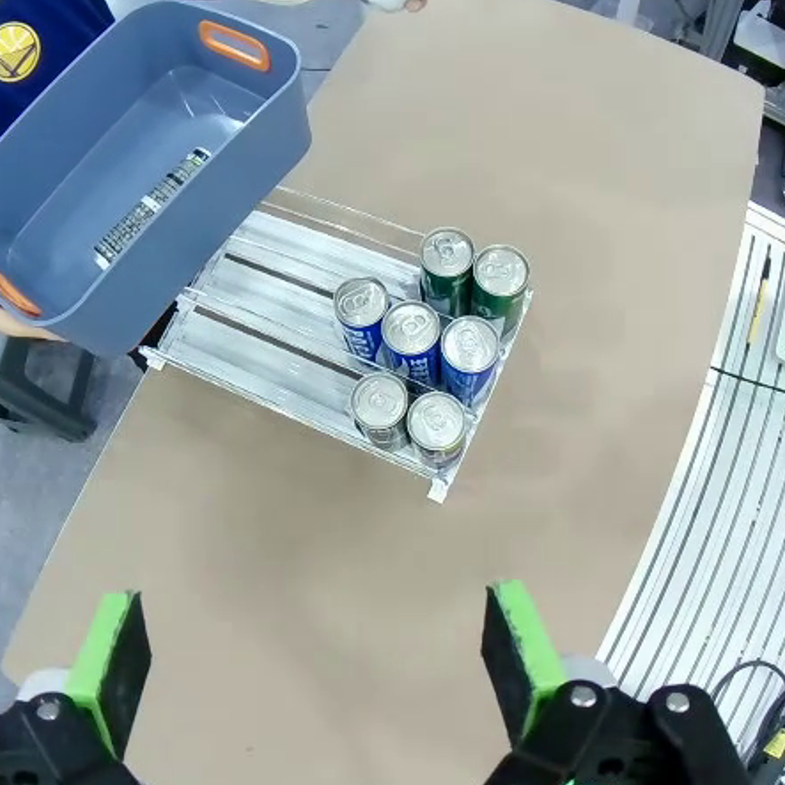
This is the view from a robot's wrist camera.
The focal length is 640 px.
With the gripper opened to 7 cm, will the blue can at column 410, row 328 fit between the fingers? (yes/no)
yes
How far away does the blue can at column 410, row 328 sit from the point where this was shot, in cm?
~55.1 cm
